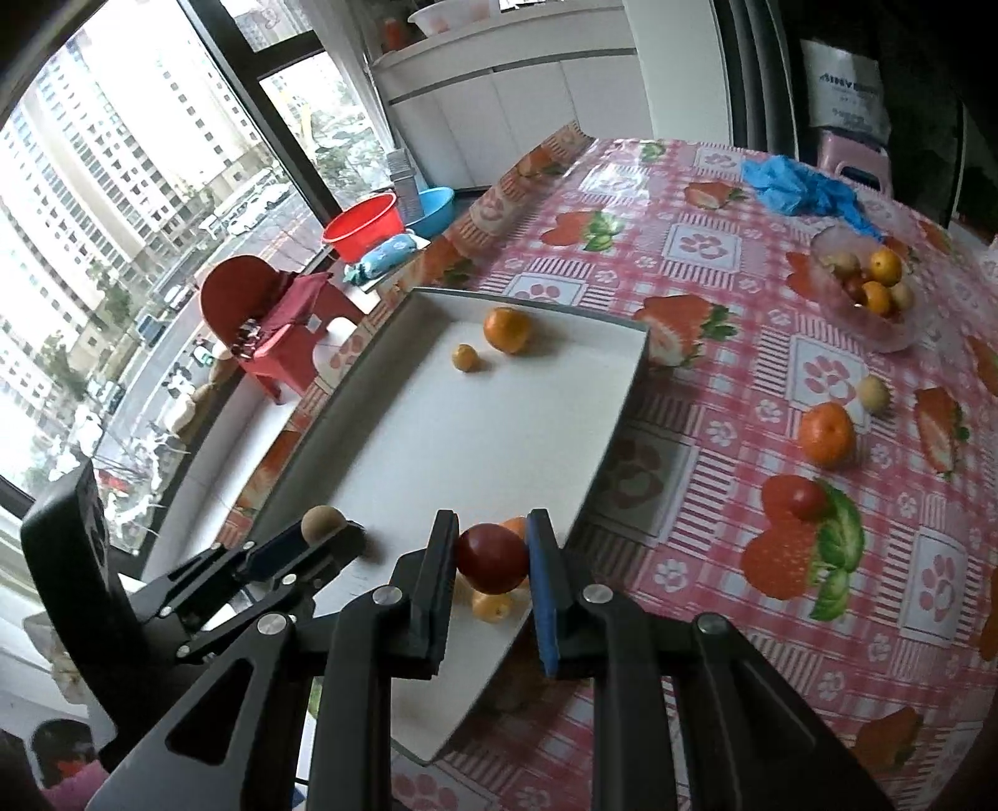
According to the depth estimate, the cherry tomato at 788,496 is 6.8 inches from the camera.
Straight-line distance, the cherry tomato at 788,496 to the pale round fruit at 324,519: 10.2 inches.
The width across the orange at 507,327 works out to 1.4 inches.
